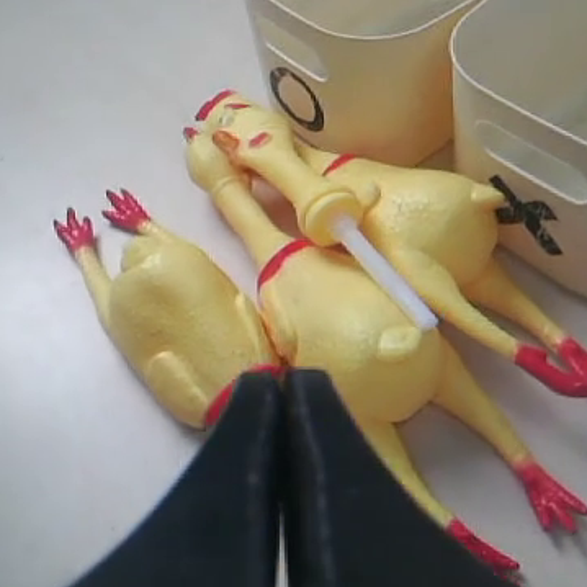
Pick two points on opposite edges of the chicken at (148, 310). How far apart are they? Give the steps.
Physical size ≈ 7.9 cm
Endpoints: (114, 341), (208, 257)
Size in the image = √((208 - 114)² + (341 - 257)²) = 126 px
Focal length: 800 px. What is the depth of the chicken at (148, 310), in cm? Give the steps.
Distance = focal length × physical size / size in the image = 800 × 7.9 / 126 = 50.2 cm
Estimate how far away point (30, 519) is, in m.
0.479
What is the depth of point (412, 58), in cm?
51.7
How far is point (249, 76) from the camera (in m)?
0.720
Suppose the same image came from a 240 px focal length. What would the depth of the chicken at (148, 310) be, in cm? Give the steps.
Distance = focal length × physical size / size in the image = 240 × 7.9 / 126 = 15.0 cm
